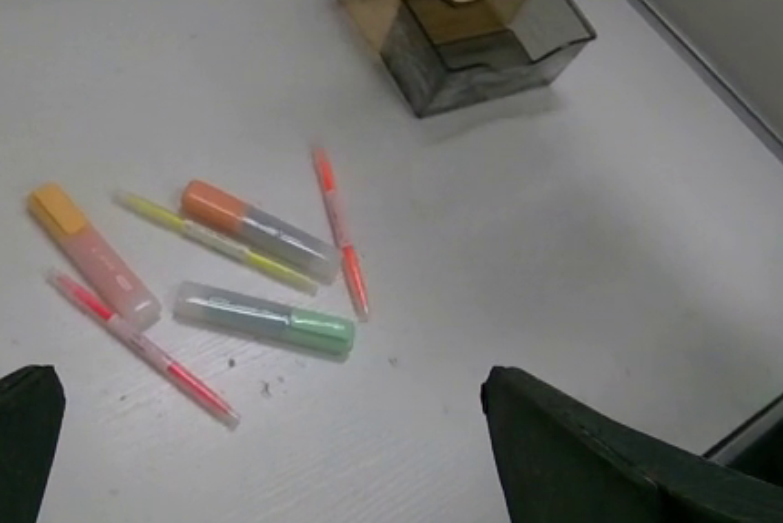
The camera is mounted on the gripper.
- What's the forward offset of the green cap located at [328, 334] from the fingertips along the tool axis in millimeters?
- 192 mm.
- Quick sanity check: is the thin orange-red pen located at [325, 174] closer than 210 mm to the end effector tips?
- Nope.
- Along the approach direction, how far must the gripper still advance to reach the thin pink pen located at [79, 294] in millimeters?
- 203 mm.
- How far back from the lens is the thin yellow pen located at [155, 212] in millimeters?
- 483 mm.
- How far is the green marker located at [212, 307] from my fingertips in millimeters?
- 309 mm.
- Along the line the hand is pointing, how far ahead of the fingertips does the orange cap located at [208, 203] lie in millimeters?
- 275 mm.
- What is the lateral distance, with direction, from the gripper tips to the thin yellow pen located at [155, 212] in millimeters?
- 91 mm to the left.
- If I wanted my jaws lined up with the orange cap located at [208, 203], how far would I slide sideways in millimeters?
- 55 mm to the left.
